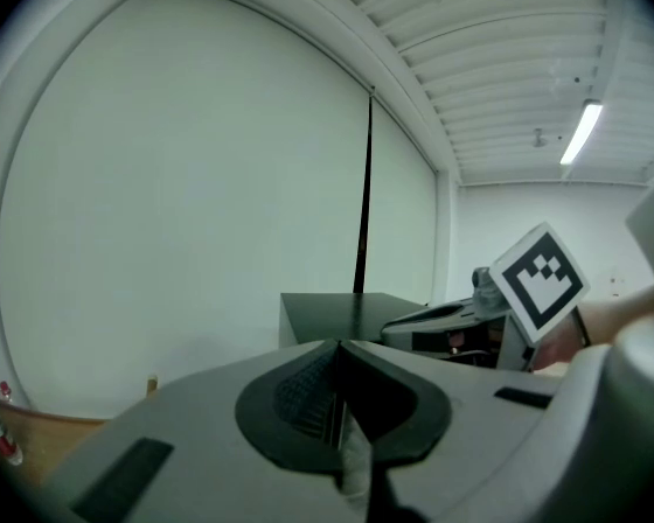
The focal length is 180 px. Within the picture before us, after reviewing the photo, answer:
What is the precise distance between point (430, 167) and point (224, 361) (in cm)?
301.0

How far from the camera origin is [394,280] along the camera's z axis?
58.07 inches

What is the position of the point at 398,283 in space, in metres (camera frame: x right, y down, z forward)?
(0.660, 0.204, 1.544)

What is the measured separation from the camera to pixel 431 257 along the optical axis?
222.2cm

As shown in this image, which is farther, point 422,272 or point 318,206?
point 422,272

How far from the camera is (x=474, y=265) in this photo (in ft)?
8.95

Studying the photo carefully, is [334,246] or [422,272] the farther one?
[422,272]

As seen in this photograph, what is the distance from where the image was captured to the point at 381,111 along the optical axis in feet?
4.03

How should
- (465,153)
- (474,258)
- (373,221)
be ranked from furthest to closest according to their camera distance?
(474,258)
(465,153)
(373,221)

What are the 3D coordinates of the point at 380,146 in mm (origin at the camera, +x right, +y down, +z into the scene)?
(422, -928, 1221)

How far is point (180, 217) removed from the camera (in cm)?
49.7

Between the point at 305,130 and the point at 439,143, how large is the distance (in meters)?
2.03

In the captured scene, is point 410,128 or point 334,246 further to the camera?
point 410,128

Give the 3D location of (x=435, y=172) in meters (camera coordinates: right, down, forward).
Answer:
(1.672, -1.386, 2.270)

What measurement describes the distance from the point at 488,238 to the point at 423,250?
1939mm

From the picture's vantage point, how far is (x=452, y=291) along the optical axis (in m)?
2.59

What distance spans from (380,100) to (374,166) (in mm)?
716

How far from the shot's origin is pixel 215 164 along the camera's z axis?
54.8 centimetres

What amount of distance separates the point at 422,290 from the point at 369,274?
1.26 metres

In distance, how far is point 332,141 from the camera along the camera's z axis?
0.92m

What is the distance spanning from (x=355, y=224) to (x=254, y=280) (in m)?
0.72

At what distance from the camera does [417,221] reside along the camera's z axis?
178.8cm

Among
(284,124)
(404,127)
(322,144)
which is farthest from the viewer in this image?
(404,127)
